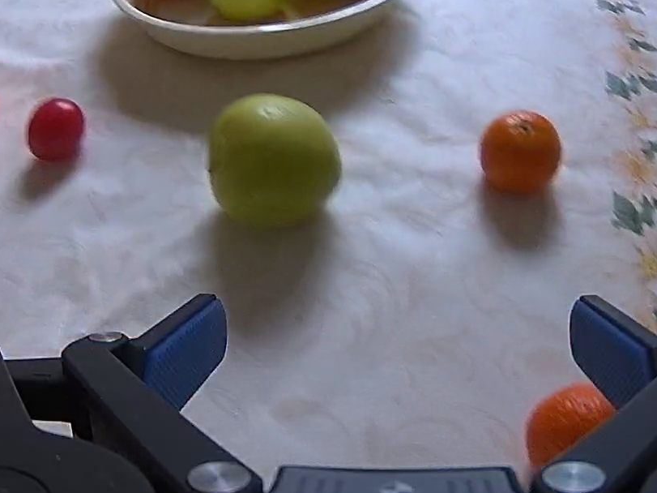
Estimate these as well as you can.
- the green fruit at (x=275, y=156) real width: 5.2 centimeters.
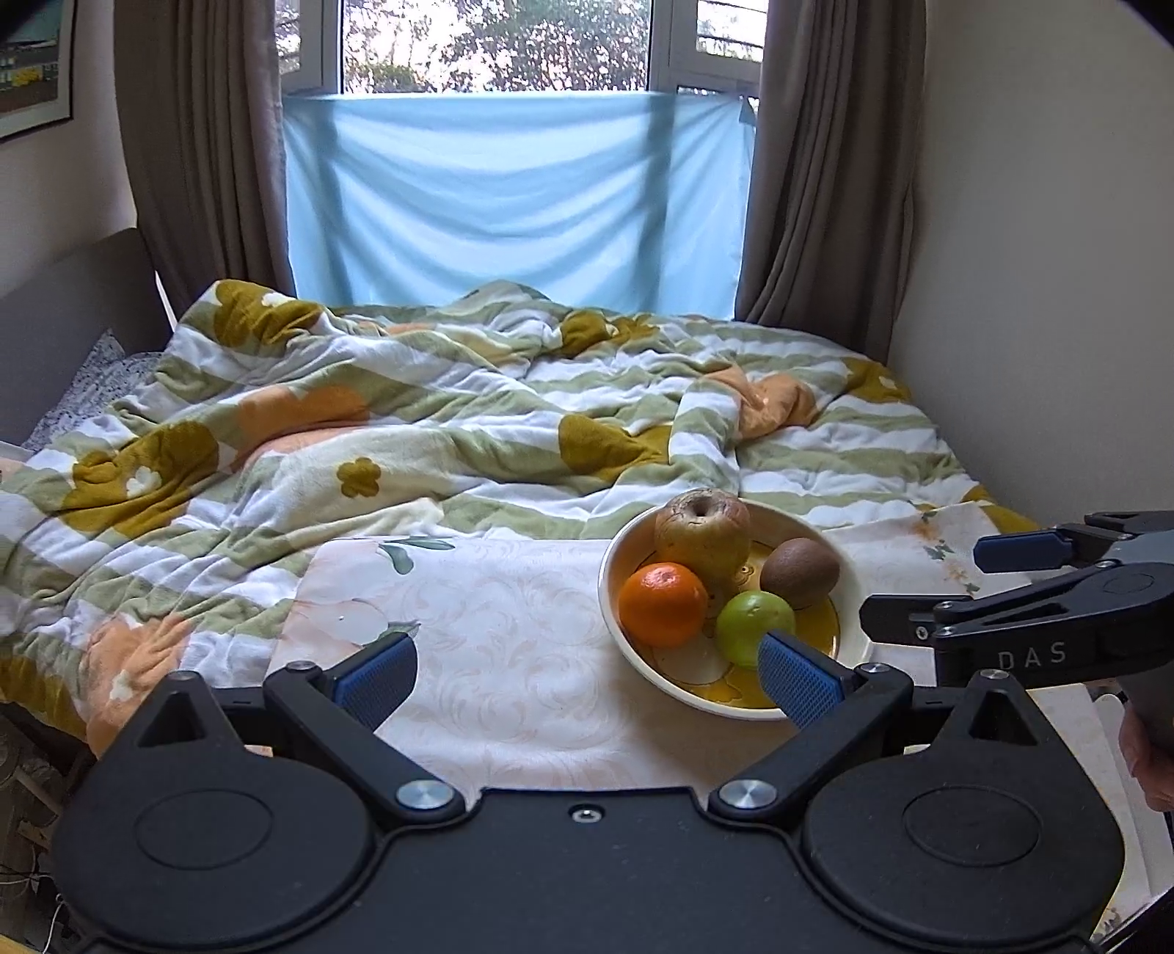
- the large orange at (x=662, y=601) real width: 5.5 centimeters.
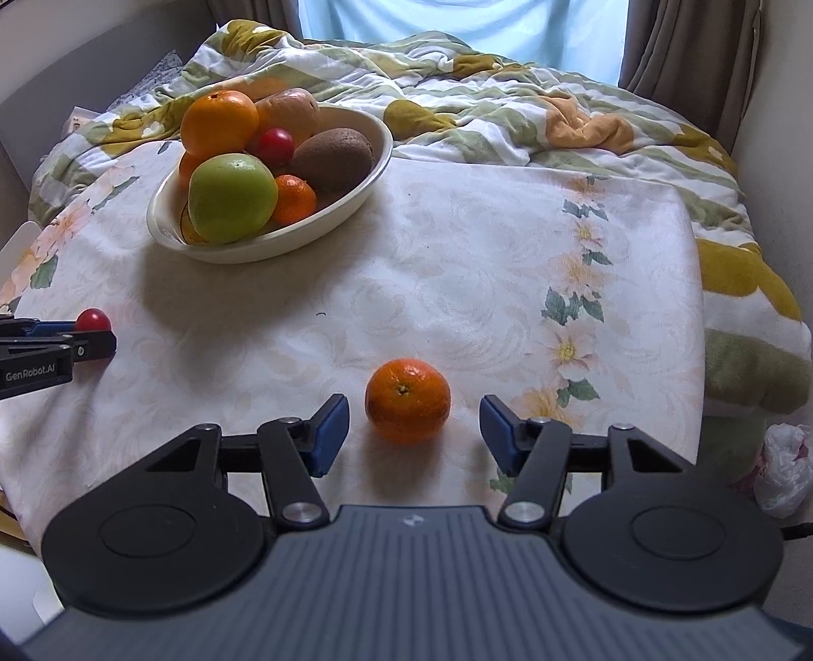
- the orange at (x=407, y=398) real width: 3.4 centimeters.
